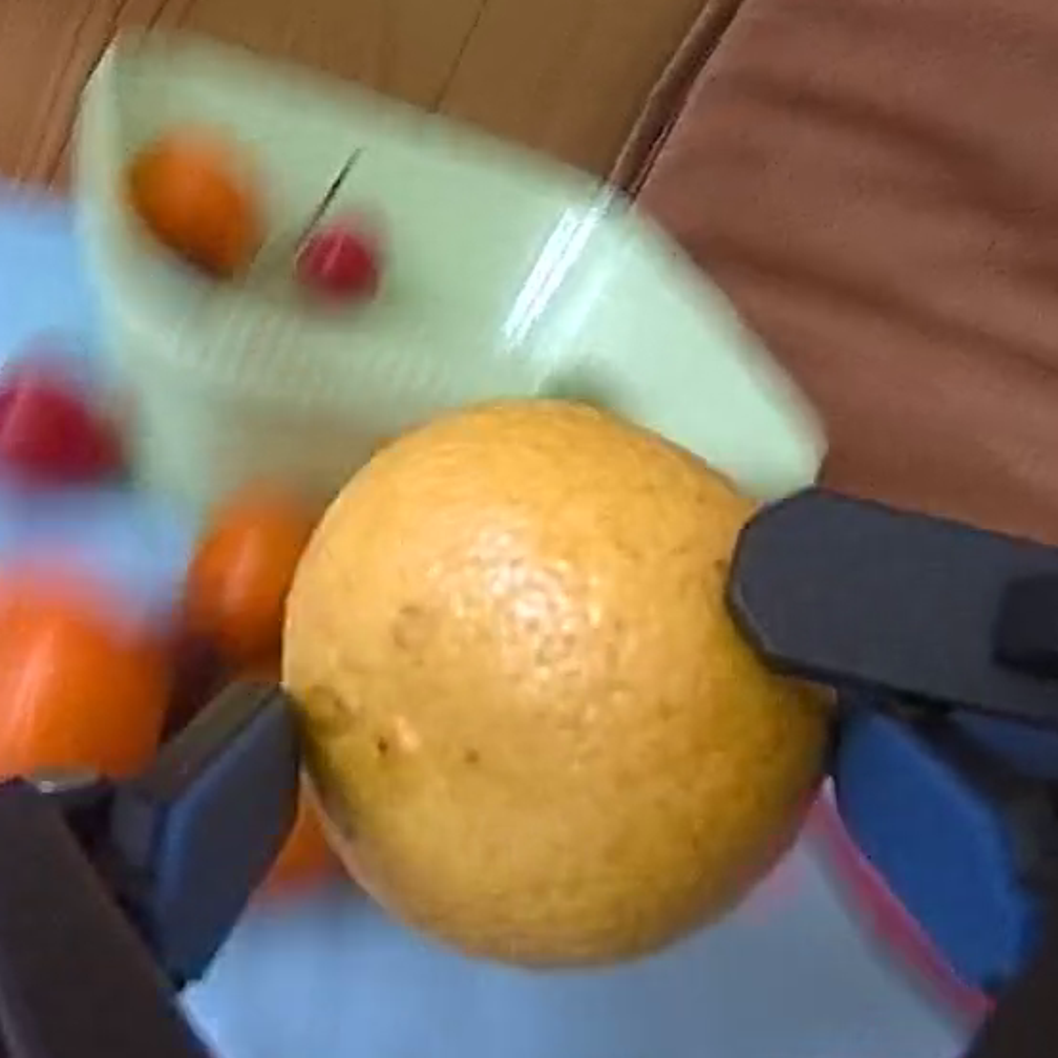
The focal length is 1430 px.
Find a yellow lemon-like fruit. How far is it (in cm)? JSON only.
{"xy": [558, 764], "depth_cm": 12.9}
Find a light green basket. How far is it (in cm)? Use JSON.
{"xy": [528, 281], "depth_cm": 43.3}
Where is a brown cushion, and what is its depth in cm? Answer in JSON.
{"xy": [1015, 178], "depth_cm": 52.9}
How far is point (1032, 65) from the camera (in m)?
0.502
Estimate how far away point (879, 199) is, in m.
0.515
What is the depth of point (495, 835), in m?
0.130
